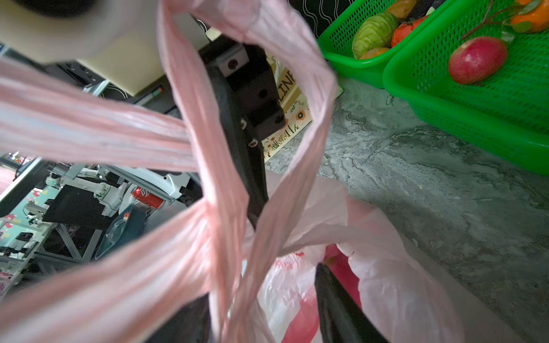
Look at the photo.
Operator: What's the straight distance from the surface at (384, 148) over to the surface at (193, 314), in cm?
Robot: The direct distance between the surface at (384, 148) and the surface at (193, 314) works out to 38.2 centimeters.
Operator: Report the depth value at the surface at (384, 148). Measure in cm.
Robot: Measured from the camera, the surface at (384, 148) is 35.0 centimeters away.
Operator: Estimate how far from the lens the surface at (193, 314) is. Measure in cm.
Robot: The depth at the surface at (193, 314) is 6.6 centimeters.
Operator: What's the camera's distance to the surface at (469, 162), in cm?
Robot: In camera coordinates, the surface at (469, 162) has a depth of 26.5 centimeters.
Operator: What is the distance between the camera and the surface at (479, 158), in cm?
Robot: The distance from the camera to the surface at (479, 158) is 26.1 centimeters.
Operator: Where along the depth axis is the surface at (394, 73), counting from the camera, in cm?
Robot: The surface at (394, 73) sits 30.6 centimeters from the camera.
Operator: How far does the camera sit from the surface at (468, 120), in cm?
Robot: In this image, the depth of the surface at (468, 120) is roughly 20.6 centimeters.
